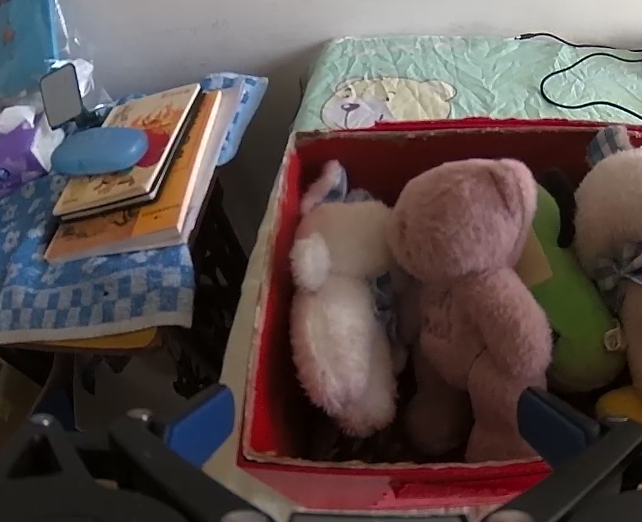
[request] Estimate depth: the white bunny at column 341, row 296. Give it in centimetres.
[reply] About 20.3 centimetres
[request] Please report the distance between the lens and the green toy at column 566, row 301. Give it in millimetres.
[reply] About 196 millimetres
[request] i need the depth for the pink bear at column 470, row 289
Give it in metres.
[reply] About 0.180 metres
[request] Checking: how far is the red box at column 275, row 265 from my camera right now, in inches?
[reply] About 8.4 inches
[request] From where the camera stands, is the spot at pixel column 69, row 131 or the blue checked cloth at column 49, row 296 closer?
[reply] The blue checked cloth at column 49, row 296
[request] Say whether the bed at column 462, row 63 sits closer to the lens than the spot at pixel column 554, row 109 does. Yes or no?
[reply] No
